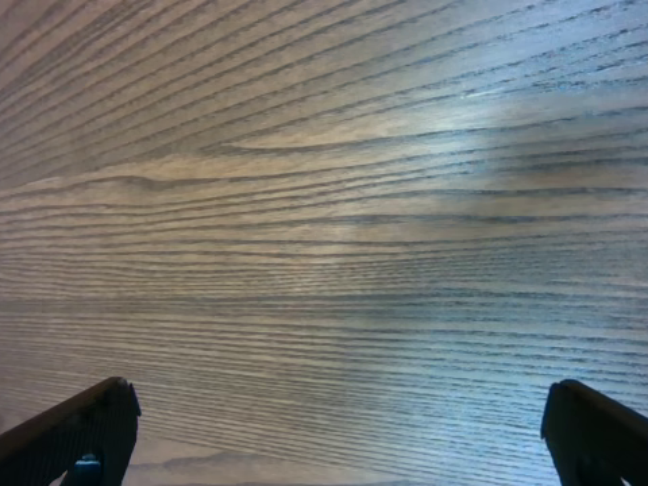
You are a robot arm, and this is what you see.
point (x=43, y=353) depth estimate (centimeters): 29.9
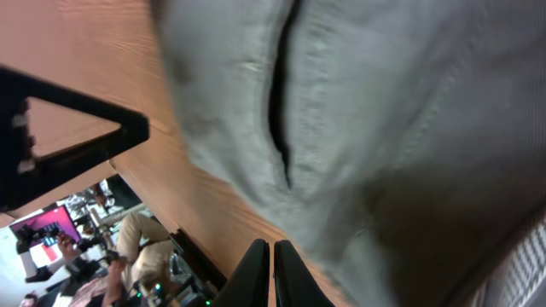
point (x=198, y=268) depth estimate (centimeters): 39.9
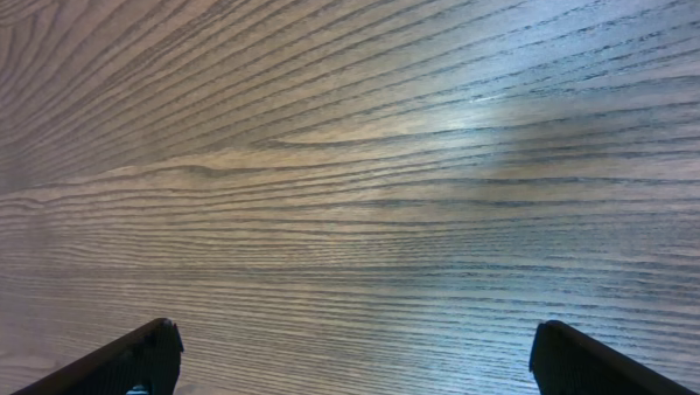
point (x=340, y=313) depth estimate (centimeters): 21.1
